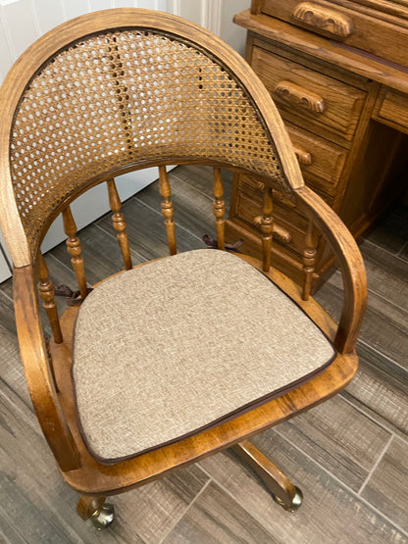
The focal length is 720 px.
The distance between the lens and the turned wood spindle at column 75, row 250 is 1.31m.
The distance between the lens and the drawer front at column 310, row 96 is 1.50m.
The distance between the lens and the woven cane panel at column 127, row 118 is 1.29m.
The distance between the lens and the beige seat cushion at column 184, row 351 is 1.22m.
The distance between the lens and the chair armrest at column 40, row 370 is 1.01m.
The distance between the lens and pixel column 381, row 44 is 1.37m.
